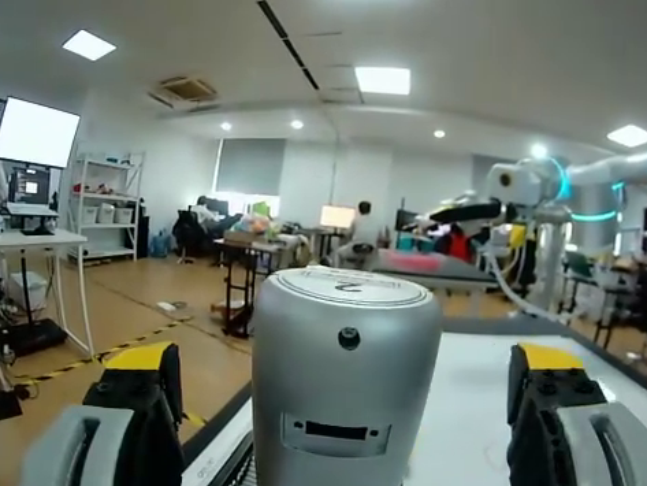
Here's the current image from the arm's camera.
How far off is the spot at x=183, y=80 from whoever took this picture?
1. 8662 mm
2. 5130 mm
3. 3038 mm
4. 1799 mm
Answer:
3.
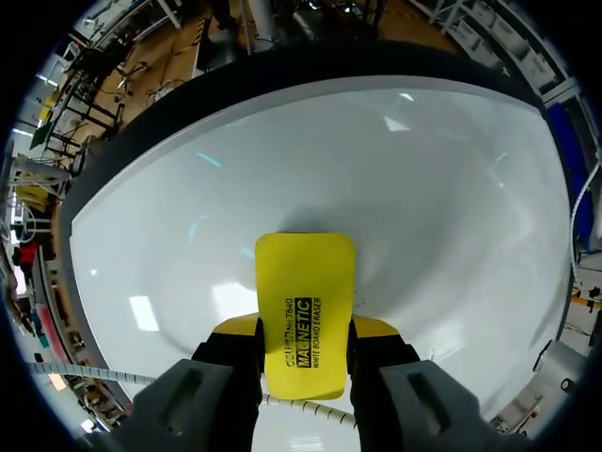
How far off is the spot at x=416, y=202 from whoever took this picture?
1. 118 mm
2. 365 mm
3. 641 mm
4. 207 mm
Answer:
1.
